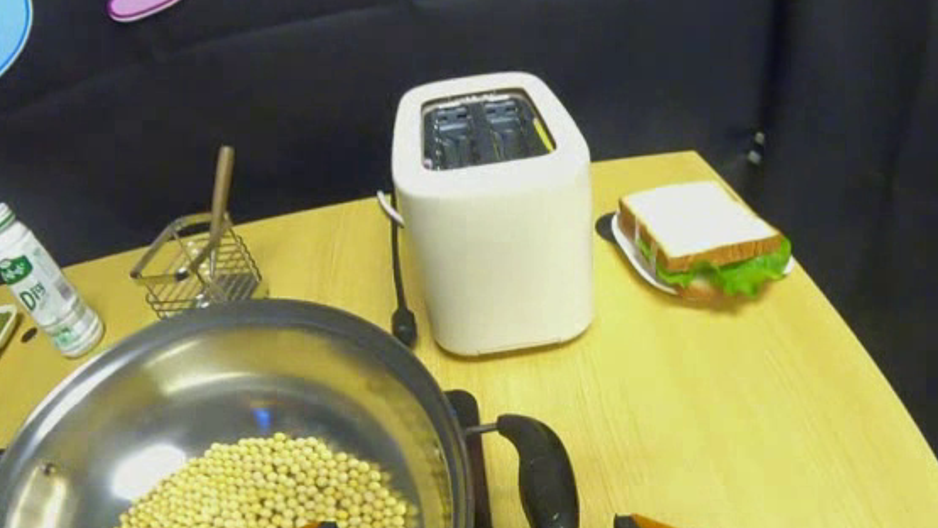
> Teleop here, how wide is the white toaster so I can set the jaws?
Roughly 11.2 cm.
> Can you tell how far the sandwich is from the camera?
Roughly 37.5 cm.
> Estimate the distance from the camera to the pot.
Roughly 29.4 cm.
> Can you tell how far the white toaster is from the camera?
Roughly 30.1 cm.
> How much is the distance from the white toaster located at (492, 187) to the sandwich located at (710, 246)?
Roughly 18.5 cm.
